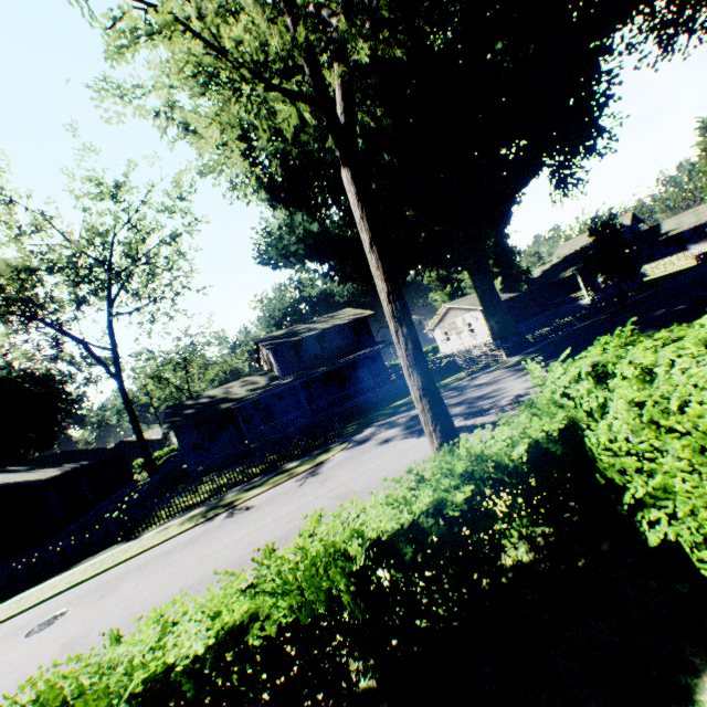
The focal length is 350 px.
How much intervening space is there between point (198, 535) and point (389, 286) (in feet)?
41.1

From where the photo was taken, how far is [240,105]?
9.34 metres

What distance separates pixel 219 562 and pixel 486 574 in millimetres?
9053

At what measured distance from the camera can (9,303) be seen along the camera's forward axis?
90.6 feet

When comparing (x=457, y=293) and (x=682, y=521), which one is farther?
(x=457, y=293)

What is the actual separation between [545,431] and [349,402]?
24430 millimetres

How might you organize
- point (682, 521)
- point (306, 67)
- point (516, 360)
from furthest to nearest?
point (516, 360), point (306, 67), point (682, 521)

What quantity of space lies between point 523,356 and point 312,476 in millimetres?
17314

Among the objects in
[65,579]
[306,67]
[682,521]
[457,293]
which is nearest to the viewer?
[682,521]

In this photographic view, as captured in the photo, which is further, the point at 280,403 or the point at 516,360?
the point at 280,403

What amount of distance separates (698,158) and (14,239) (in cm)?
7038

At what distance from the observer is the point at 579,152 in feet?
103

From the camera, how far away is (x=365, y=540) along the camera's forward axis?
410 cm

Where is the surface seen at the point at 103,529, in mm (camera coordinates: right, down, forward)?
(-12243, 8621, 17297)

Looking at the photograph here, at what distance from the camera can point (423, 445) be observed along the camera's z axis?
14031mm

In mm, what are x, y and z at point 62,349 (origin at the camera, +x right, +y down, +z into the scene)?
(-28820, -383, 35000)

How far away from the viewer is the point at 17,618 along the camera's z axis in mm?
12914

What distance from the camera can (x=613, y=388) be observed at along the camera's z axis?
4.57 meters

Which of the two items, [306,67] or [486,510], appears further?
[306,67]

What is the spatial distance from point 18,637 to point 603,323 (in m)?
34.3

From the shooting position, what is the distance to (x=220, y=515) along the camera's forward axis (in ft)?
51.7

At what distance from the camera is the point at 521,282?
43.0m

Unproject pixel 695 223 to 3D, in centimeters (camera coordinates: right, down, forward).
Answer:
(4639, -1761, 4797)
